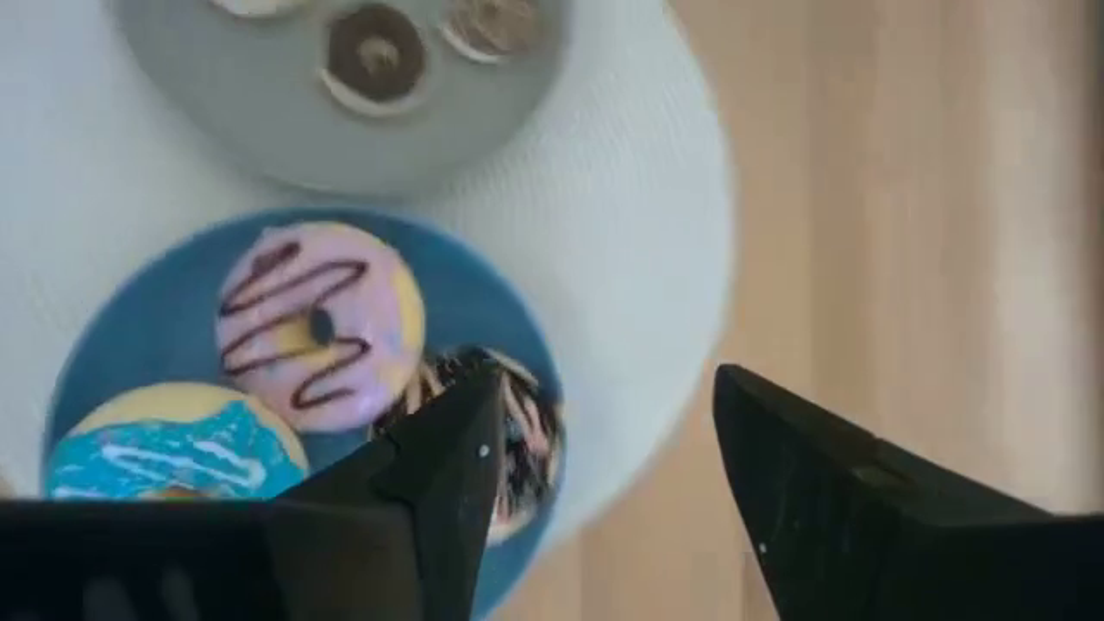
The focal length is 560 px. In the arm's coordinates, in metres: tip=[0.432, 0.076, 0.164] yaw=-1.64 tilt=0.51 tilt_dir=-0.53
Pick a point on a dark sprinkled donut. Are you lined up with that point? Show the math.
Dark sprinkled donut: at (532, 439)
Where the gripper would land: (487, 380)
Gap right in the picture ≈ 0.013 m
Gap up in the picture ≈ -0.023 m
Picture right, in the arm's axes = (cos(yaw), sin(yaw)) = (cos(-1.64), sin(-1.64)) = (-0.069, -0.998)
Picture up, in the arm's axes = (-sin(yaw), cos(yaw)) = (0.998, -0.069)
Move = gap right · picture right + gap up · picture up = 0.013 · (-0.069, -0.998) + (-0.023) · (0.998, -0.069) = (-0.024, -0.011) m
Target = tip + move = (0.432, 0.076) + (-0.024, -0.011) = (0.408, 0.065) m
Length of the move = √((-0.024)² + (-0.011)²) = 0.026 m
Lined up (within 0.02 m)? 0.026 ≥ 0.02, so no
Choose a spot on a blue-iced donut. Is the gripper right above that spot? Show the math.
Blue-iced donut: at (173, 452)
Where the gripper would land: (487, 380)
Gap right in the picture ≈ -0.111 m
Gap up in the picture ≈ -0.021 m
Picture right, in the arm's axes = (cos(yaw), sin(yaw)) = (cos(-1.64), sin(-1.64)) = (-0.069, -0.998)
Picture up, in the arm's axes = (-sin(yaw), cos(yaw)) = (0.998, -0.069)
Move = gap right · picture right + gap up · picture up = -0.111 · (-0.069, -0.998) + (-0.021) · (0.998, -0.069) = (-0.013, 0.112) m
Target = tip + move = (0.432, 0.076) + (-0.013, 0.112) = (0.419, 0.188) m
Length of the move = √((-0.013)² + 0.112²) = 0.113 m
Lined up (within 0.02 m)? 0.113 ≥ 0.02, so no
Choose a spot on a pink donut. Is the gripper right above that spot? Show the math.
Pink donut: at (318, 338)
Where the gripper would land: (487, 380)
Gap right in the picture ≈ -0.070 m
Gap up in the picture ≈ 0.017 m
Picture right, in the arm's axes = (cos(yaw), sin(yaw)) = (cos(-1.64), sin(-1.64)) = (-0.069, -0.998)
Picture up, in the arm's axes = (-sin(yaw), cos(yaw)) = (0.998, -0.069)
Move = gap right · picture right + gap up · picture up = -0.070 · (-0.069, -0.998) + 0.017 · (0.998, -0.069) = (0.022, 0.069) m
Target = tip + move = (0.432, 0.076) + (0.022, 0.069) = (0.454, 0.145) m
Length of the move = √(0.022² + 0.069²) = 0.072 m
Lined up (within 0.02 m)? 0.072 ≥ 0.02, so no
